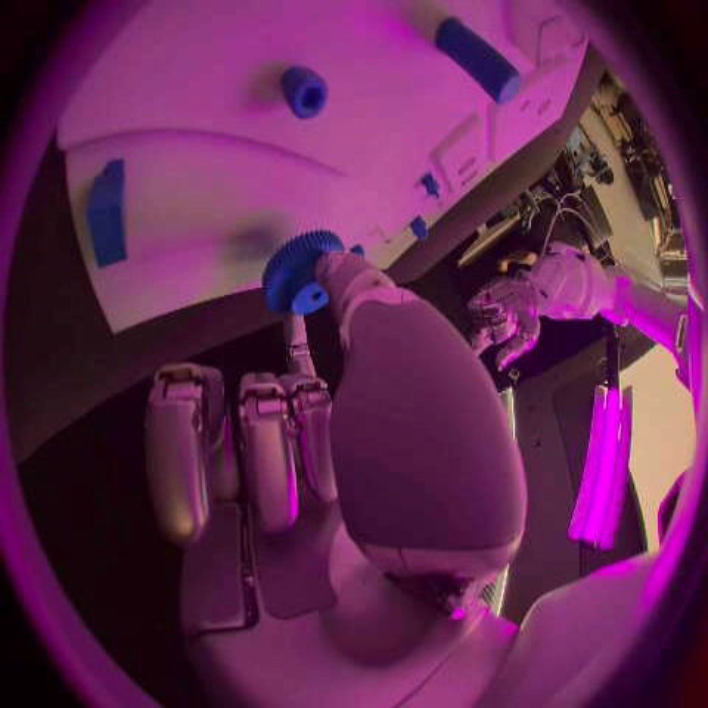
Which is closer to the camera if you compare point 201,286 and point 291,171?
point 291,171
So how far away from us is point 499,165 in this picture? Roughly is fine. Say it as you would aloud.
nineteen centimetres
whats closer to the camera point 255,210 or point 518,425
point 255,210
